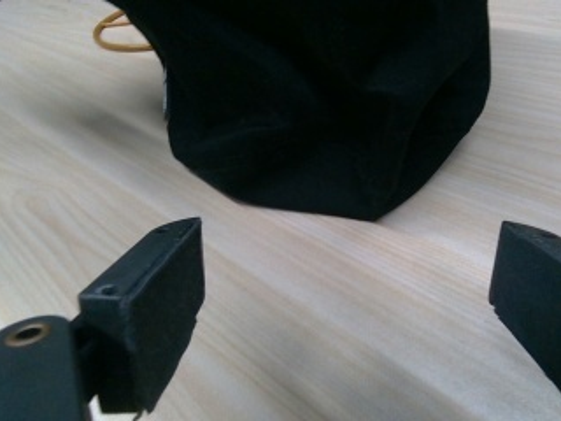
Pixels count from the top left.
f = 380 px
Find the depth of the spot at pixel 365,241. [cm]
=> 17
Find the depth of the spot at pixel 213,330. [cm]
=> 15
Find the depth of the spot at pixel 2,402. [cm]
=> 5
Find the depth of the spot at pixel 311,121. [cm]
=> 16
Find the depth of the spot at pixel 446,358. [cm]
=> 13
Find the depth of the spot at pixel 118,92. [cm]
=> 31
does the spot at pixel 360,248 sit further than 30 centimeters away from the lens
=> no
